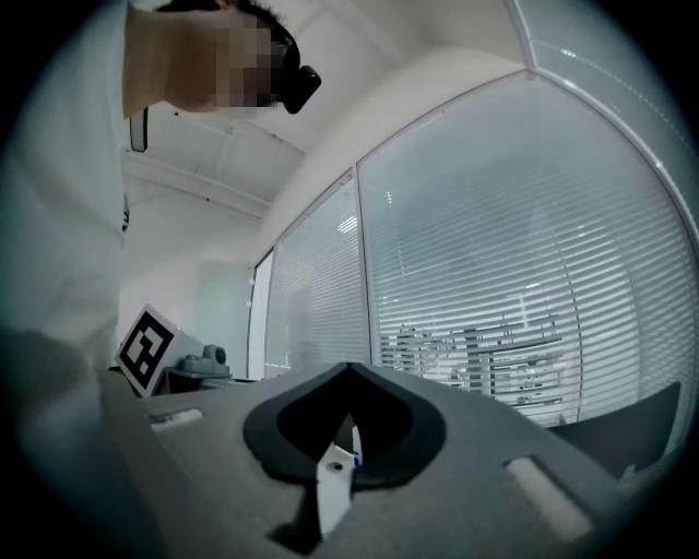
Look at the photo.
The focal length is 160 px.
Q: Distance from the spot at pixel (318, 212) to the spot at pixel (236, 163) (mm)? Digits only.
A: 1900
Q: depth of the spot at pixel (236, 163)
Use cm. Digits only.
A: 176.5
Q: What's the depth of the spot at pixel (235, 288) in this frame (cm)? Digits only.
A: 201.7
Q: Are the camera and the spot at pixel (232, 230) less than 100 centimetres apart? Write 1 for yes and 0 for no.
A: 0
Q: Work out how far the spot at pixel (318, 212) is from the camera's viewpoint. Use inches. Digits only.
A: 45.2
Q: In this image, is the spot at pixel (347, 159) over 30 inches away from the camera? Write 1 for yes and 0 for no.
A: 1
